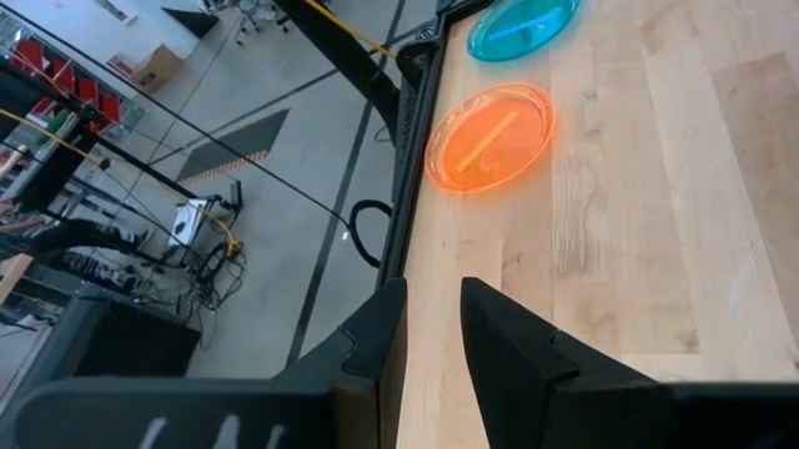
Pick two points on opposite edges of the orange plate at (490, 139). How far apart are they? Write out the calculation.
Real span ≈ 15.9 cm
Opposite edges: (431, 177), (550, 98)
Span in pixels = √((550 - 431)² + (177 - 98)²) = 143 px
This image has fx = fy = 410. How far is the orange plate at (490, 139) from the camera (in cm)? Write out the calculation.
Distance from the camera = focal length × real span / span in pixels = 410 × 15.9 / 143 = 45.6 cm
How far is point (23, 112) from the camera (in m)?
2.186
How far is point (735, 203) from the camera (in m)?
0.295
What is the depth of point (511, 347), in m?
0.077
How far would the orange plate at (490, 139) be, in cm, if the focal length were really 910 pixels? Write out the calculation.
Distance from the camera = focal length × real span / span in pixels = 910 × 15.9 / 143 = 101.2 cm
